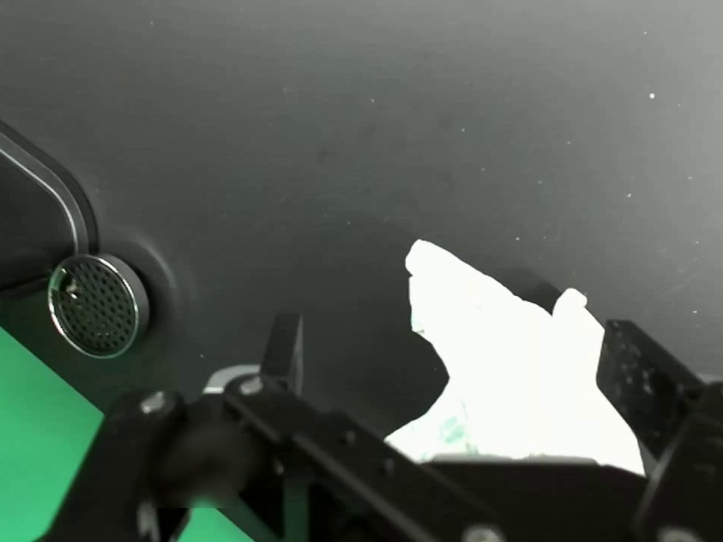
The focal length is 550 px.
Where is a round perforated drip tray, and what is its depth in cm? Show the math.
Location: (96, 292)
Edge pixels: (97, 255), (97, 357)
Apparent size = 357 - 255 = 102 px
True size ≈ 9.2 cm
Distance = focal length * true size / apparent size = 550 * 9.2 / 102 = 49.6 cm
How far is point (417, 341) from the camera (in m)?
0.418
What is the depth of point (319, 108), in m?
0.395
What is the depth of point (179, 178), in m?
0.445
